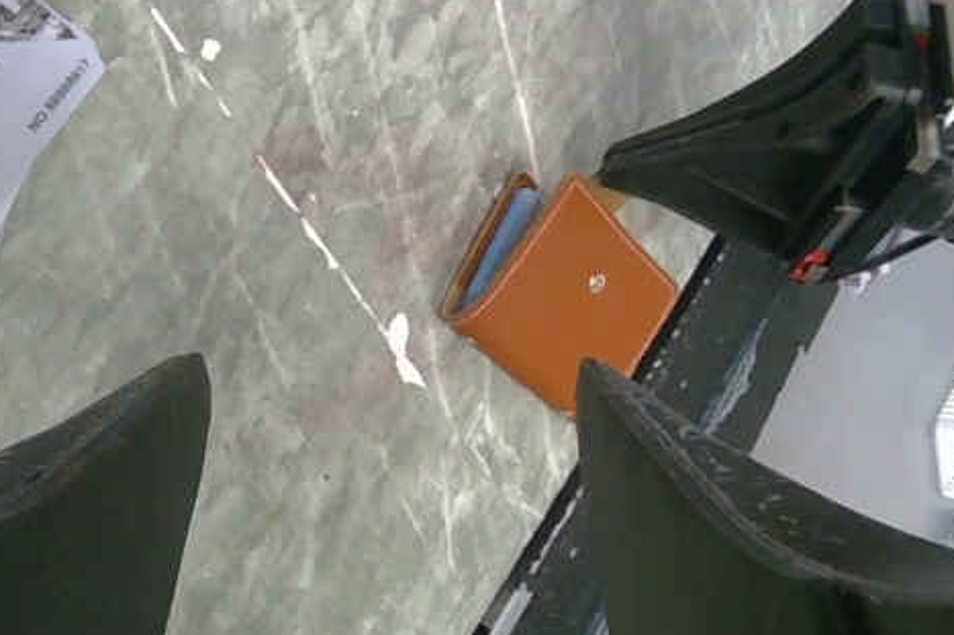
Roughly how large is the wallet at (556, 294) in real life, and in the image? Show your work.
True span ~ 8.0 cm
Endpoints: (502, 367), (613, 218)
Span in the image = sqrt((613 - 502)**2 + (367 - 218)**2) = 186 px
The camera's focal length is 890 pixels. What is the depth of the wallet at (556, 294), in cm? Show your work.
Depth = focal length * true span / span in the image = 890 * 8.0 / 186 = 38.3 cm
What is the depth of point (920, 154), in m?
0.281
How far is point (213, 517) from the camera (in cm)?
29.1
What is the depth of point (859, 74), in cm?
29.6
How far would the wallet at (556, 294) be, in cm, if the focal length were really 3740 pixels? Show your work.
Depth = focal length * true span / span in the image = 3740 * 8.0 / 186 = 160.9 cm
